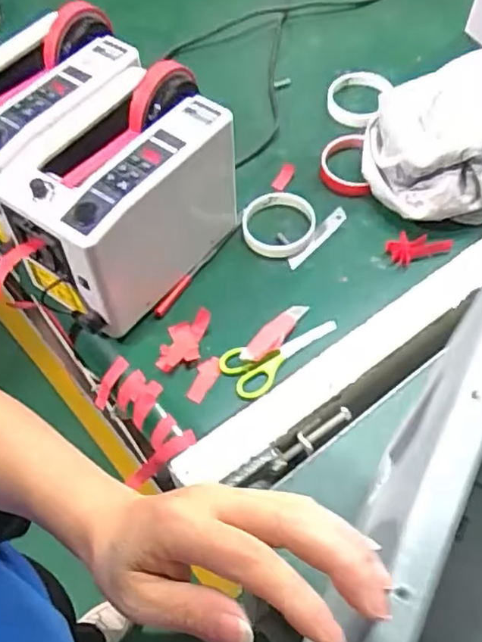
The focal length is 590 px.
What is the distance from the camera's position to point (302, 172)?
0.77 meters

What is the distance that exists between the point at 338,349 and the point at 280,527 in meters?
0.43

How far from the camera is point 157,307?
656 mm

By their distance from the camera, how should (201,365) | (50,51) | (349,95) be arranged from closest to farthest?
(201,365)
(50,51)
(349,95)

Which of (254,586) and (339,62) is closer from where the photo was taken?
(254,586)

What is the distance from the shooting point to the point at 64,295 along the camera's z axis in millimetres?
644

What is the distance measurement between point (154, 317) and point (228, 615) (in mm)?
483

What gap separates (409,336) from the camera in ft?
2.08

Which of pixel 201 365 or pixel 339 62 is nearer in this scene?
pixel 201 365

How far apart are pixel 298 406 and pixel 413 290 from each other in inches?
7.42

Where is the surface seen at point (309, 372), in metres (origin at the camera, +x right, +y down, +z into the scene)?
(0.070, 0.054, 0.610)

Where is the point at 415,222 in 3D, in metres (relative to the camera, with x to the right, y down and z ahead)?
(0.198, -0.106, 0.712)

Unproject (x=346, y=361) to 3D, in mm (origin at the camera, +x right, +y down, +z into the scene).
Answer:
(109, 44, 619)

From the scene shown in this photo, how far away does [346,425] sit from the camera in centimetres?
59.4

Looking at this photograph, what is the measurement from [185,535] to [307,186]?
2.009 ft

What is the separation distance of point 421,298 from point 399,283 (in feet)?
0.10

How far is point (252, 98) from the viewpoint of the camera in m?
0.91

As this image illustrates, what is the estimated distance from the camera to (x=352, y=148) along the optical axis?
30.84 inches

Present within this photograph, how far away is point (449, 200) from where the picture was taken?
2.280ft

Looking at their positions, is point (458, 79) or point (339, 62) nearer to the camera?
point (458, 79)

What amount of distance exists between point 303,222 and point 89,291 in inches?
10.92

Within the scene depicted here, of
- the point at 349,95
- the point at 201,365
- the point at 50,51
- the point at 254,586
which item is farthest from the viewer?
the point at 349,95

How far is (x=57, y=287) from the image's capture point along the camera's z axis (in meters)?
0.63
